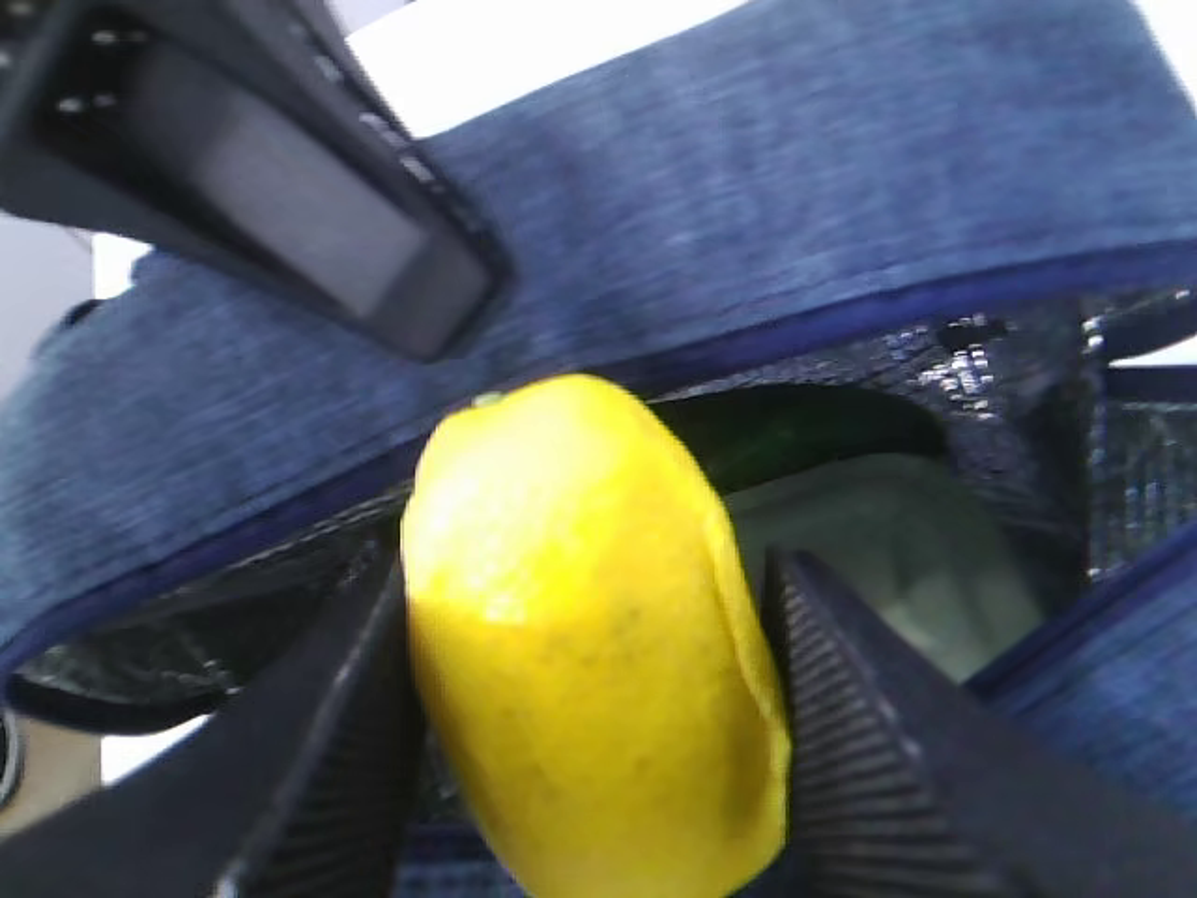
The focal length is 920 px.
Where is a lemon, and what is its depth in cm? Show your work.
Pixel: (591, 663)
Endpoints: (424, 701), (751, 600)
Size in the image = sqrt((751 - 424)^2 + (701 - 600)^2) = 342 px
Physical size ≈ 3.8 cm
Depth = focal length * physical size / size in the image = 920 * 3.8 / 342 = 10.2 cm
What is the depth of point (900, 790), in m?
0.073
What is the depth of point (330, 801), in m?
0.077
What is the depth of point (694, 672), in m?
0.099
